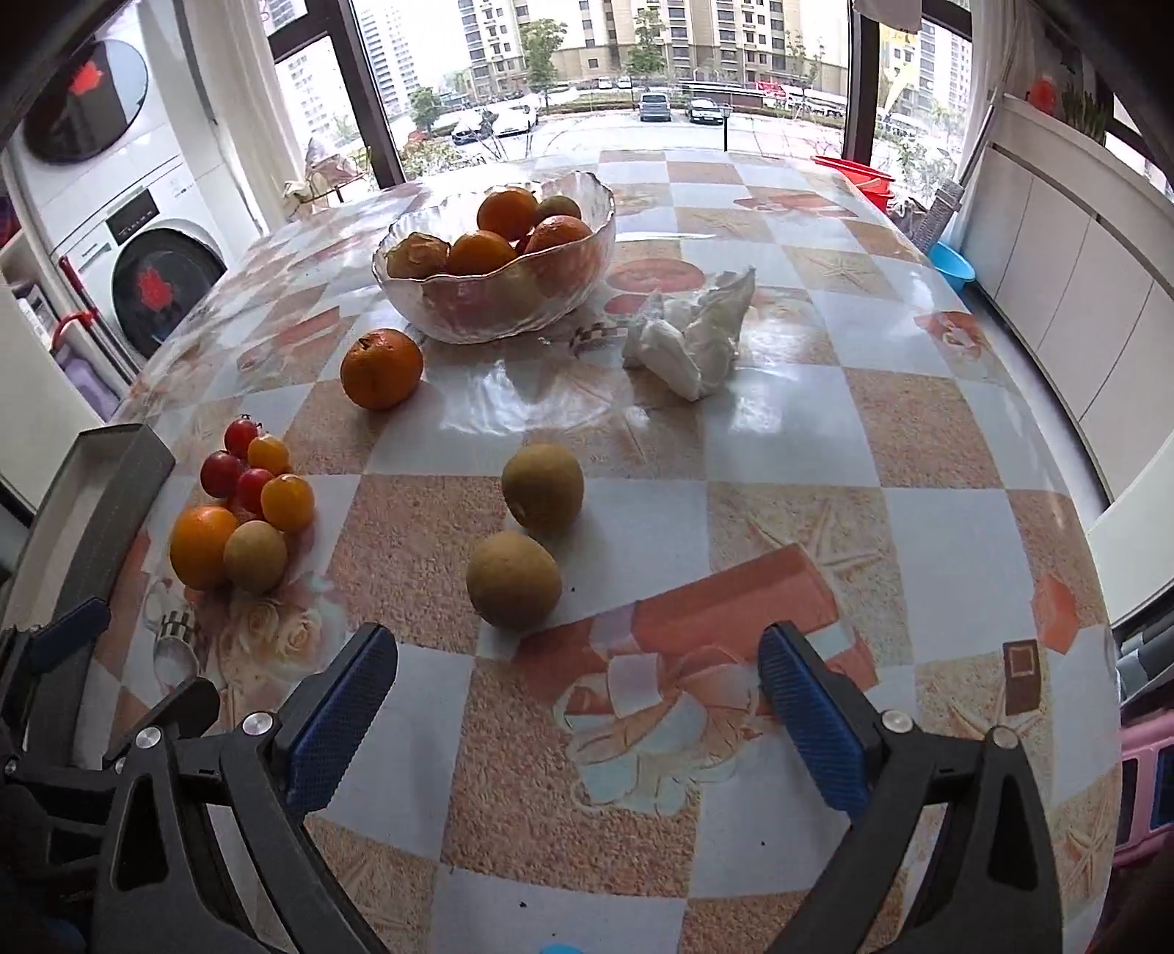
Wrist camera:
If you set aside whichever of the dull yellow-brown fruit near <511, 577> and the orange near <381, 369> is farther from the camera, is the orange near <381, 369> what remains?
No
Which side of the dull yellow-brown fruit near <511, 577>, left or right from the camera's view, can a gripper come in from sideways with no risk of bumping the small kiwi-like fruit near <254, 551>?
Right
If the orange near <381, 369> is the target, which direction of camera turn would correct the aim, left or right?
Left
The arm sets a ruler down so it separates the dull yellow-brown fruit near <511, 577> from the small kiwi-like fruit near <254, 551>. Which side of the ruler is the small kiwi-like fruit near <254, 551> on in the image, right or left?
Left
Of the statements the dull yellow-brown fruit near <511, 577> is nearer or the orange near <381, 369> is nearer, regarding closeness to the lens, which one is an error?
The orange is nearer
